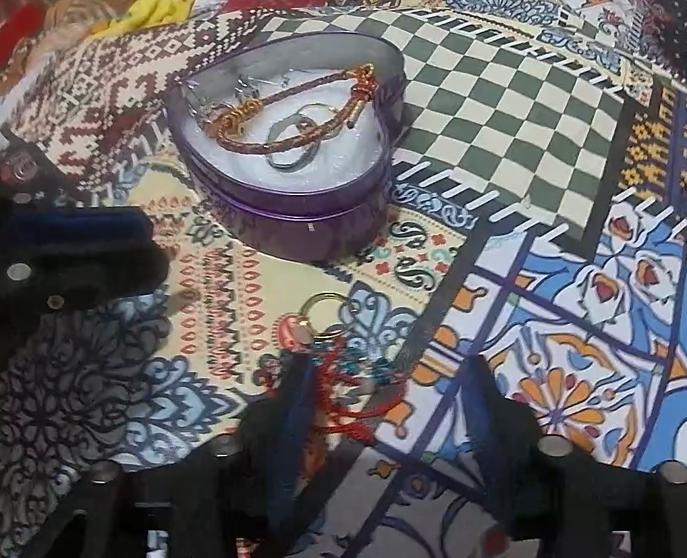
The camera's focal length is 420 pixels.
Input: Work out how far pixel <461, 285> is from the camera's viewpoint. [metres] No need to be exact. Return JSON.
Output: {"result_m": 0.14}
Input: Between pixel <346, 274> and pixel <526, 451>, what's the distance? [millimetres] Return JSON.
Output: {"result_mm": 86}
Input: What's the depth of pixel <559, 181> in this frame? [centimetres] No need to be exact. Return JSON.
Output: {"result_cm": 15}
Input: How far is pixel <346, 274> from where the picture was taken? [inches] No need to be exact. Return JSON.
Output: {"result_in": 6}
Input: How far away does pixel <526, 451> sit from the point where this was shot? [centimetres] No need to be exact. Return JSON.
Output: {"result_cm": 8}
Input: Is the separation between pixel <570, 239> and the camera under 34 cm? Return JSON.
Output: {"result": true}
